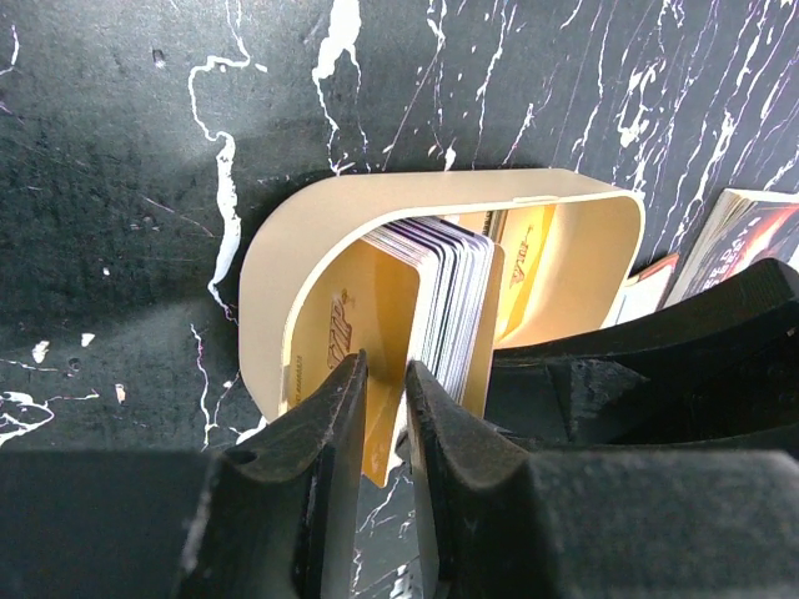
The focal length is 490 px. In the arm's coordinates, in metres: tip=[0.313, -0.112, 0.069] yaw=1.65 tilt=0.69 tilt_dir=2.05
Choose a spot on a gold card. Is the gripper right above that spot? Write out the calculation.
Gold card: pixel (358, 306)
Spot straight below the gripper: (384, 365)
Error right in the image: about 0.000 m
Error up in the image: about 0.013 m
Image right, in the arm's axes = (cos(yaw), sin(yaw)) = (cos(1.65), sin(1.65)) = (-0.079, 0.997)
Image up, in the arm's axes = (-sin(yaw), cos(yaw)) = (-0.997, -0.079)
Move = error right * image right + error up * image up = 0.000 * (-0.079, 0.997) + 0.013 * (-0.997, -0.079) = (-0.013, -0.001) m
Goal = tip + move = (0.313, -0.112) + (-0.013, -0.001) = (0.300, -0.113) m
Length of the move = sqrt((-0.013)^2 + (-0.001)^2) = 0.013 m
Lined up (within 0.02 m)? 0.013 < 0.02, so yes
